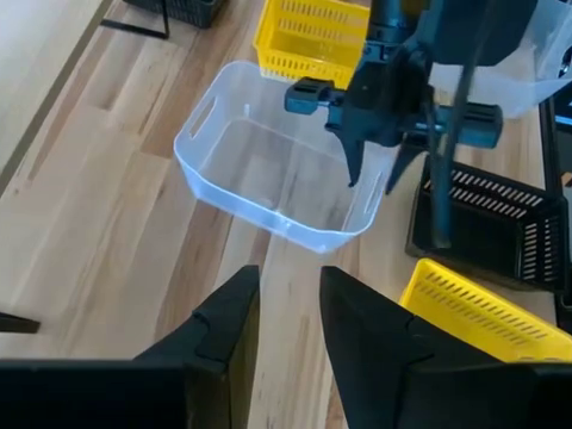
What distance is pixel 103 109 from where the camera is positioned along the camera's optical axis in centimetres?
45.5

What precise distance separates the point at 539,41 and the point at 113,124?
600 millimetres

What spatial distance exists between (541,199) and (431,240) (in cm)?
12.2

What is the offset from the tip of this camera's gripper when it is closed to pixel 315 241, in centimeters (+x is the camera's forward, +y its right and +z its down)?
(28.3, 2.6, 0.7)

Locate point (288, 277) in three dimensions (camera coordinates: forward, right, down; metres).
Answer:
(0.405, 0.002, 0.065)

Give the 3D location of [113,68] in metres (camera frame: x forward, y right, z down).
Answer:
(0.481, -0.221, -0.187)

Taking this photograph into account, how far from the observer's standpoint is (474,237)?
454 millimetres

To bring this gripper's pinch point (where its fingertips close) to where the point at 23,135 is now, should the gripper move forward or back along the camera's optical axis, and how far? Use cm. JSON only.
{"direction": "forward", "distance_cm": 15.6}

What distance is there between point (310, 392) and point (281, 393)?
1.08 inches

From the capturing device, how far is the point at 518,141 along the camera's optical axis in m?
0.521

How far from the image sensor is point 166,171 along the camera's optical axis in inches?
17.04

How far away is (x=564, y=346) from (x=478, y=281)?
0.301 ft

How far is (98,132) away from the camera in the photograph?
1.443ft

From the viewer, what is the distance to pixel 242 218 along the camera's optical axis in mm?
423

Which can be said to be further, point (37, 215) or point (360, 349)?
point (37, 215)

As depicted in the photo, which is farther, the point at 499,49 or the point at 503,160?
the point at 503,160

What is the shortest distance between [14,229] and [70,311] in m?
0.110

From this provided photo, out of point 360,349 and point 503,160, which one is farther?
point 503,160

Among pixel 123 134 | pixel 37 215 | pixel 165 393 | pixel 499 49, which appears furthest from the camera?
pixel 123 134

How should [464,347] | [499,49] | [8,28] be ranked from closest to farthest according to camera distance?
[464,347] < [499,49] < [8,28]

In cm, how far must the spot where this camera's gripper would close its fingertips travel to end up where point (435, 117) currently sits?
23.3

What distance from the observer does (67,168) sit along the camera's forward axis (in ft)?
1.364

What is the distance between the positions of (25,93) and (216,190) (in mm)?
178

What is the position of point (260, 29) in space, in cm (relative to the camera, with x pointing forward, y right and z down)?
(47.5, -3.2, -22.8)

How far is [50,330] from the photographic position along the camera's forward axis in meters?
0.350

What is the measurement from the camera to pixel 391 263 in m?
0.428

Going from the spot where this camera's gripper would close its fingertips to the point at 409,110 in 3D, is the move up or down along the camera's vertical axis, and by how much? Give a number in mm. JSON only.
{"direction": "up", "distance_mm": 105}
